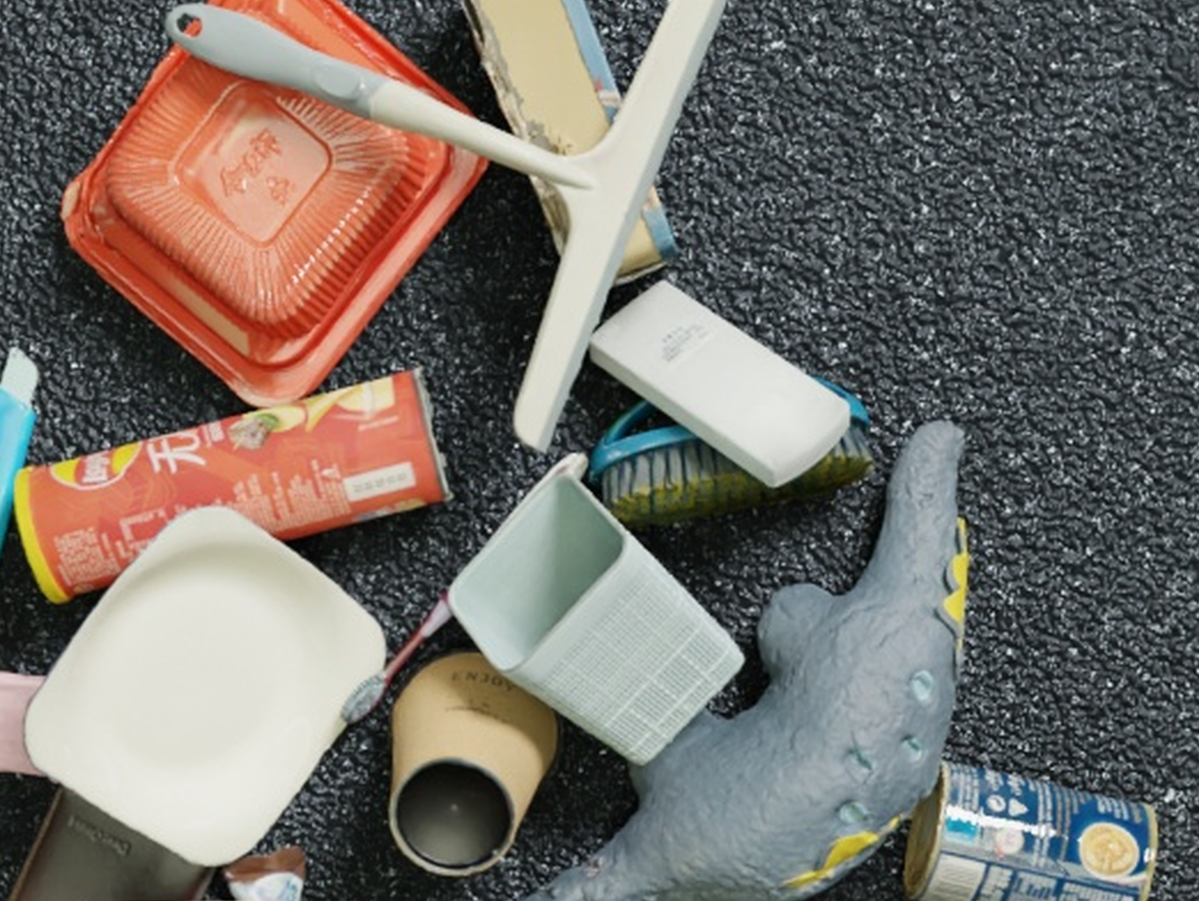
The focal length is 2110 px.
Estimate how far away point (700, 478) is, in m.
1.045
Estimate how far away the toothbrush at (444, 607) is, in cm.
109.8
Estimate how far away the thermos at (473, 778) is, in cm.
105.9
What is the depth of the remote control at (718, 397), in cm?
104.6
